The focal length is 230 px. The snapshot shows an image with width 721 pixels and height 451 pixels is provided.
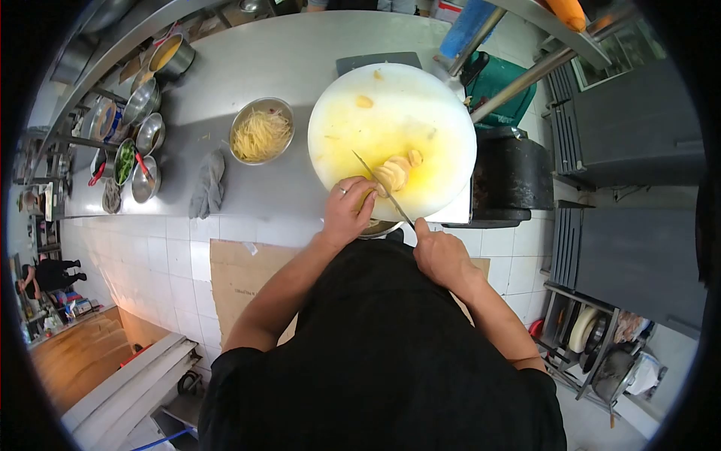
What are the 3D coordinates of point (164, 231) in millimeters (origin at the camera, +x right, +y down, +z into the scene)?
(-1443, 1, 1238)

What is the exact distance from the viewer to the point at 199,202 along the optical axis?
1.673 ft

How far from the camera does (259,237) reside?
1.344 meters

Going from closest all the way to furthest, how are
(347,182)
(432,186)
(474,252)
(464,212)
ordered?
(347,182), (432,186), (464,212), (474,252)

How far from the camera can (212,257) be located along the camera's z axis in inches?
52.85

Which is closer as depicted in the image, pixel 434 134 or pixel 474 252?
pixel 434 134

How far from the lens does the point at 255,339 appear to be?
312mm

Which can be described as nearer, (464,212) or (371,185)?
(371,185)

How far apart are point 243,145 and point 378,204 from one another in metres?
0.350

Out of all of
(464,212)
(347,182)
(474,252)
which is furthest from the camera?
(474,252)

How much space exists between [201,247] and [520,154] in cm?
179.5

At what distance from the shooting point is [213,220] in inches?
52.21

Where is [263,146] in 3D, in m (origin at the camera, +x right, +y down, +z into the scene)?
(-0.230, -0.199, 0.483)

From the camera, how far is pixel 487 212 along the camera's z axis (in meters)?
0.640

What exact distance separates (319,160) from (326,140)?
0.148 feet

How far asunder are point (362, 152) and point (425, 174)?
13.5 cm

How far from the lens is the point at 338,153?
449mm

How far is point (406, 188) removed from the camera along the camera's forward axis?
451mm

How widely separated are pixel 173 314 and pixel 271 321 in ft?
5.706

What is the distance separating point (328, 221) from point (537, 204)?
1.960ft

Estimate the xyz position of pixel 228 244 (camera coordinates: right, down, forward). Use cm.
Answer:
(-88.6, 8.5, 135.6)

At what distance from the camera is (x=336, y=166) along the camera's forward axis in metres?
0.451
